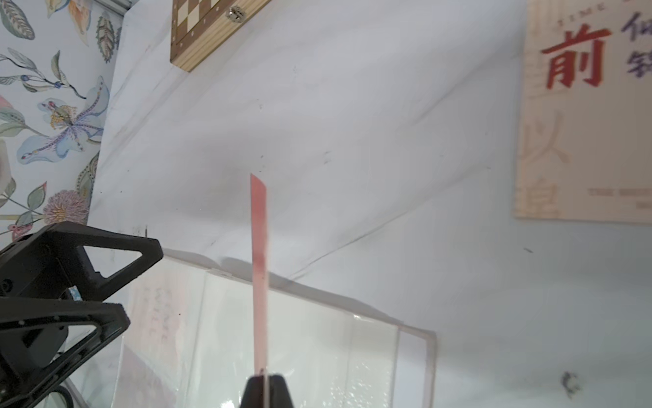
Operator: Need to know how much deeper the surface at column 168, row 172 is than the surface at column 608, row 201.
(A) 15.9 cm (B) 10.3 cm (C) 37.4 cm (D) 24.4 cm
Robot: (D) 24.4 cm
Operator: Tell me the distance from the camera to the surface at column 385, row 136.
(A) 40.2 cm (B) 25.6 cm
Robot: (B) 25.6 cm
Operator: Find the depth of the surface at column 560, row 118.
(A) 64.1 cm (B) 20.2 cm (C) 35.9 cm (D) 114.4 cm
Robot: (B) 20.2 cm
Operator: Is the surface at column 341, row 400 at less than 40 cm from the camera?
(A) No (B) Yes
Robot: (B) Yes
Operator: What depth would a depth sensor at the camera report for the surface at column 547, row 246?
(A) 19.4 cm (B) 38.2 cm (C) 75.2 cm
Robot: (A) 19.4 cm
